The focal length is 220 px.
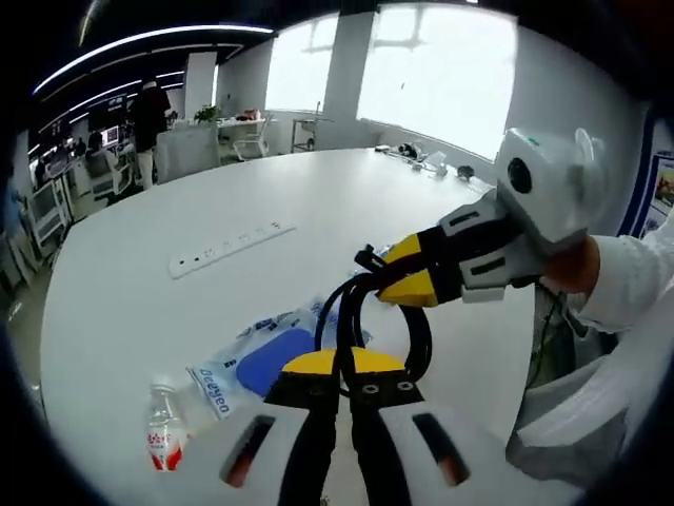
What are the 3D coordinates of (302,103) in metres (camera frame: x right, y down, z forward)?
(-0.684, -2.412, 3.019)

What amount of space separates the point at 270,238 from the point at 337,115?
2875 mm

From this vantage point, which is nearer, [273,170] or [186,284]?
[186,284]

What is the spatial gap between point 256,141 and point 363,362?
2725 mm

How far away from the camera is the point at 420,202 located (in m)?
0.76

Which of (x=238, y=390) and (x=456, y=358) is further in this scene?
(x=456, y=358)

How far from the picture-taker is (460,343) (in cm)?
30.3

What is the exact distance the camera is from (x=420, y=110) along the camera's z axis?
1983 millimetres

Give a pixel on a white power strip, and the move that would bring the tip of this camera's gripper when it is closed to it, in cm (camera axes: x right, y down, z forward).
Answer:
(232, 248), offset (-22.4, -5.7, 28.4)

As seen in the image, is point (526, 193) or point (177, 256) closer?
point (526, 193)

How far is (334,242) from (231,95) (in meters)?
6.26

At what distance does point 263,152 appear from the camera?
233.1 centimetres

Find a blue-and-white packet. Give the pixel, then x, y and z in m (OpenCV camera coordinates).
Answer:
(258, 358), at (-0.105, 0.131, 0.234)

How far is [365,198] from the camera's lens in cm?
69.6

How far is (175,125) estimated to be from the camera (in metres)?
2.73

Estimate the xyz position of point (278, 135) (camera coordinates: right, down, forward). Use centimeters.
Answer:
(-116.8, -204.8, 343.4)

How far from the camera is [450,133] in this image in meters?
1.90

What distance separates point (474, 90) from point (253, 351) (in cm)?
255.7

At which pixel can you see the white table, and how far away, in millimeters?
(316, 211), 576 millimeters

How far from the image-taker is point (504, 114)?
140.3 centimetres

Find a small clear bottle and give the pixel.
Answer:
[163, 427]

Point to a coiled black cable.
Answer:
[381,311]
